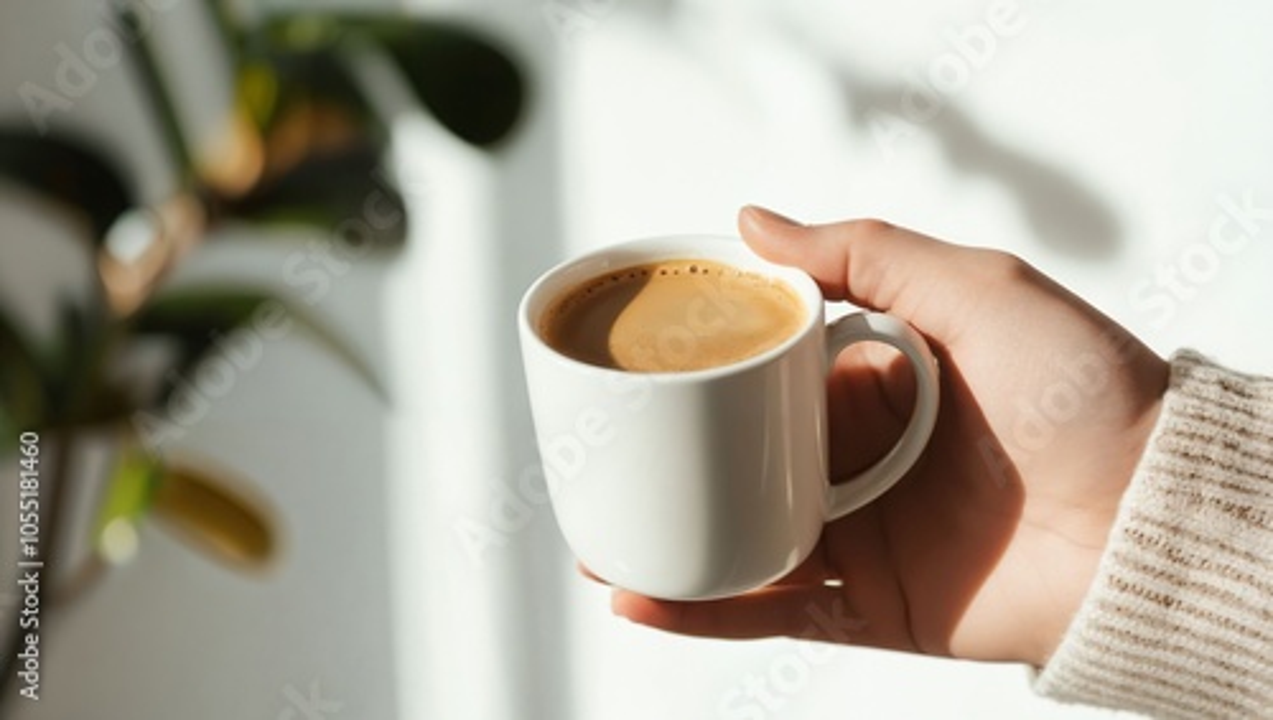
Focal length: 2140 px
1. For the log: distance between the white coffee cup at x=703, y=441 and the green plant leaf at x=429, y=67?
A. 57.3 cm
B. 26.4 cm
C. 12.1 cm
B
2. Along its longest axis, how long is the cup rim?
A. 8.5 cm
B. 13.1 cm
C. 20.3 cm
A
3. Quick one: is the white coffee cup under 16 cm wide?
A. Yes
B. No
A
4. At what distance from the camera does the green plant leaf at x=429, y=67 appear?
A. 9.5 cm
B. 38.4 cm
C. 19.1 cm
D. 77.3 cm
D
